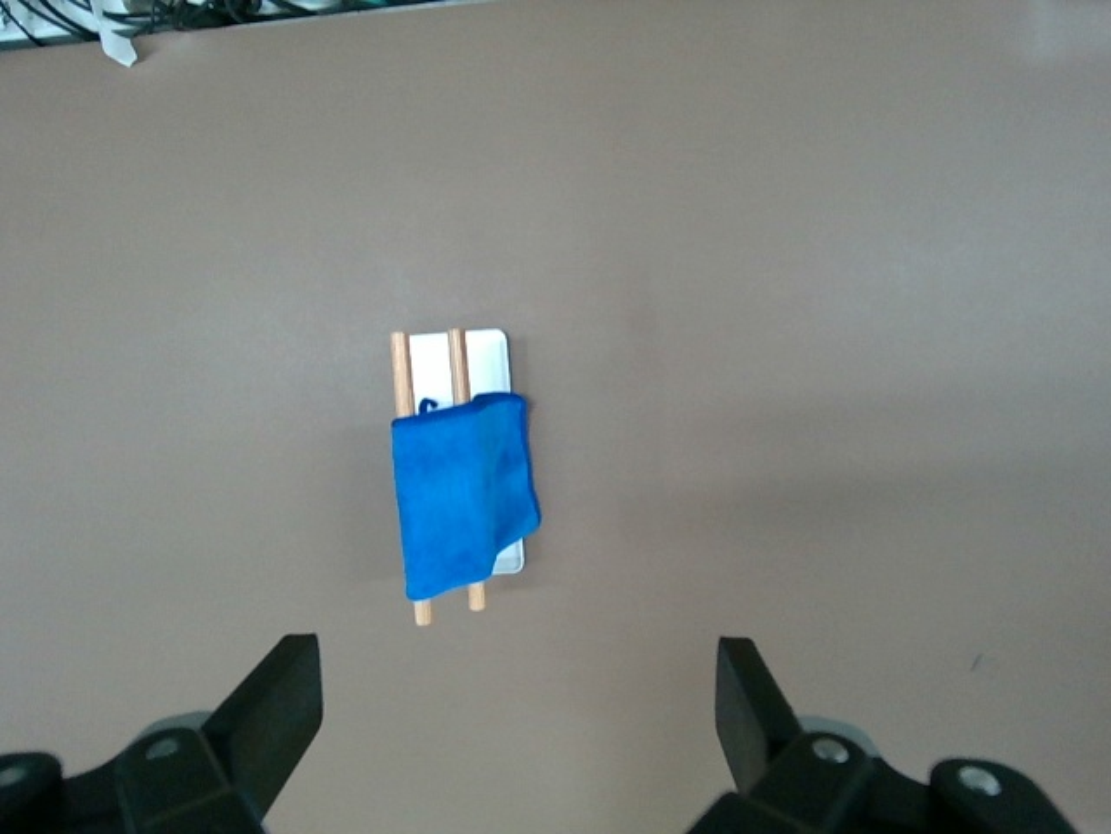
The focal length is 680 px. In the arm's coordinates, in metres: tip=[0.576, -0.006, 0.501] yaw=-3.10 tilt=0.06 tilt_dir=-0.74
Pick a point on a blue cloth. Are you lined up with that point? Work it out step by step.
Blue cloth: pixel (469, 503)
Spot straight below the gripper: (574, 464)
Offset right in the picture ≈ -0.085 m
Offset up in the picture ≈ -0.018 m
Picture right, in the arm's axes = (cos(yaw), sin(yaw)) = (cos(-3.10), sin(-3.10)) = (-0.999, -0.042)
Picture up, in the arm's axes = (-sin(yaw), cos(yaw)) = (0.042, -0.999)
Move = offset right · picture right + offset up · picture up = -0.085 · (-0.999, -0.042) + (-0.018) · (0.042, -0.999) = (0.084, 0.022) m
Target = tip + move = (0.576, -0.006) + (0.084, 0.022) = (0.660, 0.016) m
Distance to move = √(0.084² + 0.022²) = 0.087 m
Lined up (within 0.02 m)? 0.087 ≥ 0.02, so no
